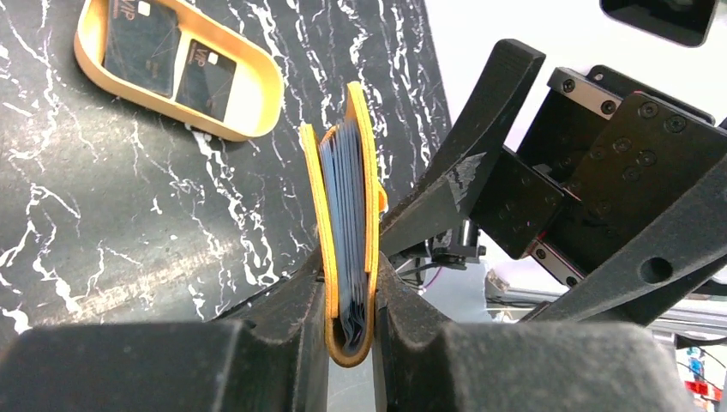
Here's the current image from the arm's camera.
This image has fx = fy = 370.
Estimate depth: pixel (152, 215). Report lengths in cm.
~35.9 cm
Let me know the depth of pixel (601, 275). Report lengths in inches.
~5.2 in
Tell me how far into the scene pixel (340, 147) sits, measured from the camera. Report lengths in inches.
~4.2 in
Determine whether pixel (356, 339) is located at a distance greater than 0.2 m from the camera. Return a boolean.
False
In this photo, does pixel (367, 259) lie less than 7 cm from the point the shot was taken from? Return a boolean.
False
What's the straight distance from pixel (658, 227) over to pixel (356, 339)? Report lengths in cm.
~11.0 cm
